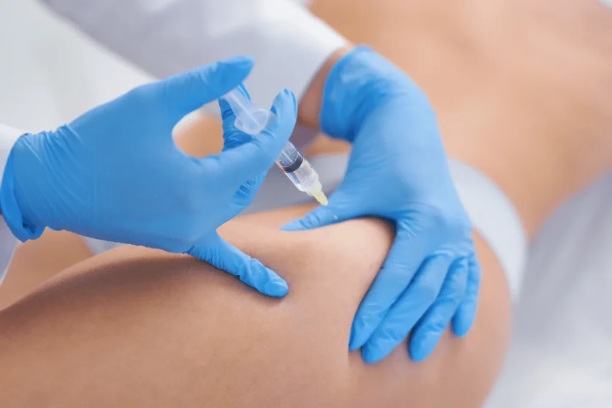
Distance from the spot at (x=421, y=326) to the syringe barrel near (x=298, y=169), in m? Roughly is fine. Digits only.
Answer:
0.13
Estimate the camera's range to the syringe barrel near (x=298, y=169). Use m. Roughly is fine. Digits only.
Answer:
0.48
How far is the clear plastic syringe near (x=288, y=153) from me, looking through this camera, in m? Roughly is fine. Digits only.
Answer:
0.47
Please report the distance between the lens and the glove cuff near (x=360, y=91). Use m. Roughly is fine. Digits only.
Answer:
0.58
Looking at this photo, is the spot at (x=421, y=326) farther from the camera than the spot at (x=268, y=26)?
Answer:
no
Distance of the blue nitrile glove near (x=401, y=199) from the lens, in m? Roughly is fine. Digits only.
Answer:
0.53
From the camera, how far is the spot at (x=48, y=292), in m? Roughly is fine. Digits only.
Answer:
0.42
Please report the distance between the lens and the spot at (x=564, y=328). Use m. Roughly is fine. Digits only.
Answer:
0.75
